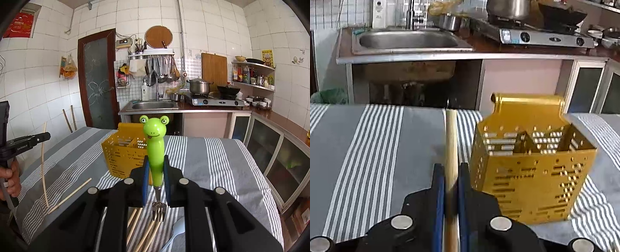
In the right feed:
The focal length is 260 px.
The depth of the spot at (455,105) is 1.457m.
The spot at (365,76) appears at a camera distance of 1.058m.
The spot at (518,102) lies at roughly 0.344m from the camera.
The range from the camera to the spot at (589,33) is 1.871m.
